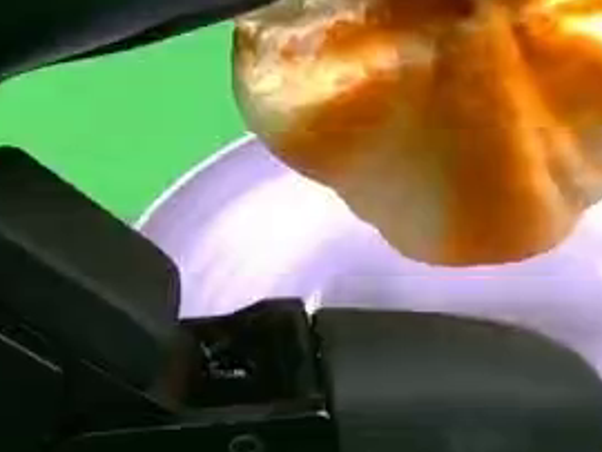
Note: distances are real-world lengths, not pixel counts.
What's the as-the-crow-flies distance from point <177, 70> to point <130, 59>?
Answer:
Roughly 3.2 cm.
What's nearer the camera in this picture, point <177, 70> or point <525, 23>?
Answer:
Point <525, 23> is the nearer one.
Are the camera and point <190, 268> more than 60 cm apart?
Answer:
No
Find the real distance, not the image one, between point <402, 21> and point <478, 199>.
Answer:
I'd say 3.8 cm.
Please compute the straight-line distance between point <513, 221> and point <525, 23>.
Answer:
About 3.9 cm, straight-line.
